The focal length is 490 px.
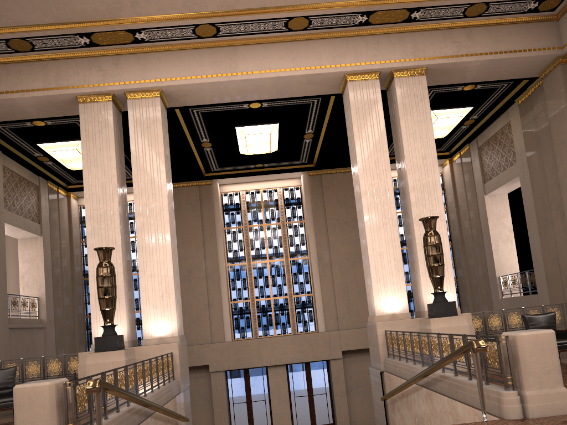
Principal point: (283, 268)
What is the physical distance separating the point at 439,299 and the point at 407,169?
10.4ft

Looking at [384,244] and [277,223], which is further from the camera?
[277,223]

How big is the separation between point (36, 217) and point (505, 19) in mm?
13486

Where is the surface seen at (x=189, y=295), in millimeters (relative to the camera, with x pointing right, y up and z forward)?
(-3222, -914, 16650)

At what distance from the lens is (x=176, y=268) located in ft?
34.5

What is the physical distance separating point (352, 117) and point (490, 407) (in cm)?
725

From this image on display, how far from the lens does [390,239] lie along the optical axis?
10241 millimetres

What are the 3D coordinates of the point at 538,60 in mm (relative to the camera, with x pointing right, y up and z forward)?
(5665, 4633, 10838)

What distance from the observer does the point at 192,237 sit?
16.9 m

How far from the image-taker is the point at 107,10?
9.23m

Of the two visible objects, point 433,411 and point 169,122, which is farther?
point 169,122

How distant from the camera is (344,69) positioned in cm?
1046

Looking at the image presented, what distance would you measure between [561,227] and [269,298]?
30.8 feet

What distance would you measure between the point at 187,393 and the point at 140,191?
14.2ft

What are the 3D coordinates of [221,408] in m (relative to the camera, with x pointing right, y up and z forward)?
(-2.04, -4.58, 16.00)

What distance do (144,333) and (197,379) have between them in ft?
23.7

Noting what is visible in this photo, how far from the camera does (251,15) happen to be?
966 centimetres

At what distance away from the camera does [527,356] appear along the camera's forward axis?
15.5 feet

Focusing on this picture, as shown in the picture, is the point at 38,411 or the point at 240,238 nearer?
the point at 38,411

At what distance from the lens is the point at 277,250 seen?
57.7 feet

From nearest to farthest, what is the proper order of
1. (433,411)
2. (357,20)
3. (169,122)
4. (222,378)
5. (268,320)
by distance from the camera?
1. (433,411)
2. (357,20)
3. (169,122)
4. (222,378)
5. (268,320)

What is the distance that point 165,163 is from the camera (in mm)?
10323

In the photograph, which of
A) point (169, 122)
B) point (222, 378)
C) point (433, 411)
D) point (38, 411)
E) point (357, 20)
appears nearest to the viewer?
point (38, 411)
